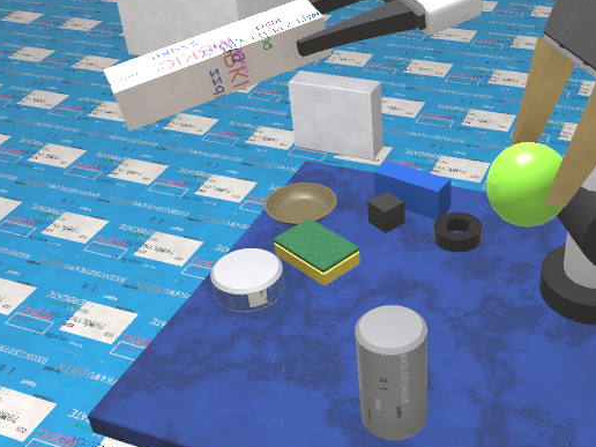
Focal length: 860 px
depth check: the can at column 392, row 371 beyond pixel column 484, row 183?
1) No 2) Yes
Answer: 1) No
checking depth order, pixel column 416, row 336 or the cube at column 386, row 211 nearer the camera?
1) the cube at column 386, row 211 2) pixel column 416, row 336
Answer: 2) pixel column 416, row 336
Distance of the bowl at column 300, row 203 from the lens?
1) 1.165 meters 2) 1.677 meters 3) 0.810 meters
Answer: 1) 1.165 meters
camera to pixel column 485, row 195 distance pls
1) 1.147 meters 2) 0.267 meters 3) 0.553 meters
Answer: 1) 1.147 meters
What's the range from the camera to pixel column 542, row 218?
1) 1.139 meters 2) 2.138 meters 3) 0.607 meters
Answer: 3) 0.607 meters
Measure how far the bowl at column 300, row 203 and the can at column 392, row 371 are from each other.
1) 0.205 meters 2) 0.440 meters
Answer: 2) 0.440 meters
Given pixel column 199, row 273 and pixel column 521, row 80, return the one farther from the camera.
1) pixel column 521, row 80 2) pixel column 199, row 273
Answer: 1) pixel column 521, row 80
